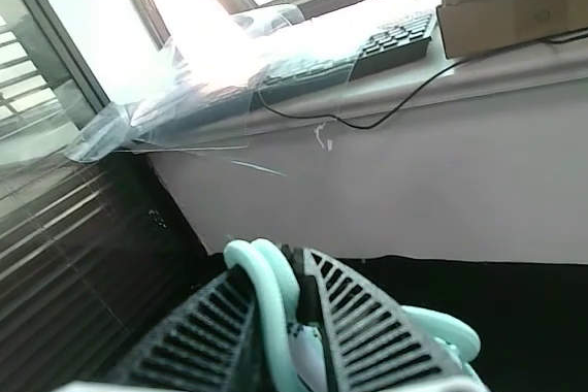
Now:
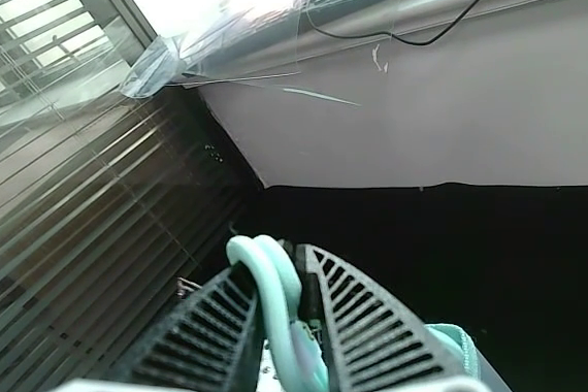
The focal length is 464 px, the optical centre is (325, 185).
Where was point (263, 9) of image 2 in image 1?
[218, 85]
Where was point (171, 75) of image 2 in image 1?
[121, 141]
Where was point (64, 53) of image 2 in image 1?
[11, 112]
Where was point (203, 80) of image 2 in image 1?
[153, 148]
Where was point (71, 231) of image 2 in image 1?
out of view
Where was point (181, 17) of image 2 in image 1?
[135, 85]
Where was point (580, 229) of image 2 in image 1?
[509, 306]
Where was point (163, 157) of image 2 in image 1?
[103, 221]
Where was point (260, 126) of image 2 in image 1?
[208, 193]
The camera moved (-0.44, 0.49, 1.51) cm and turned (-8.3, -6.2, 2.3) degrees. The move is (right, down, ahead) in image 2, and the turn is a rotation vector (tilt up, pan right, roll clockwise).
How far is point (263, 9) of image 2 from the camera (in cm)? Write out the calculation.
Same point in image 1: (218, 85)
Lens distortion: small
Corrected for the turn = (218, 85) rotated by (8.3, 6.2, -2.3) degrees = (261, 18)
Parallax in y = 18 - 9 = 9 px, too small to triangulate
Depth ≈ 57.8 cm
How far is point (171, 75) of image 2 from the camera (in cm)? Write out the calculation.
Same point in image 1: (121, 141)
Lens distortion: small
Corrected for the turn = (121, 141) rotated by (8.3, 6.2, -2.3) degrees = (172, 82)
Parallax in y = 82 - 75 = 7 px, too small to triangulate
Depth ≈ 60.6 cm
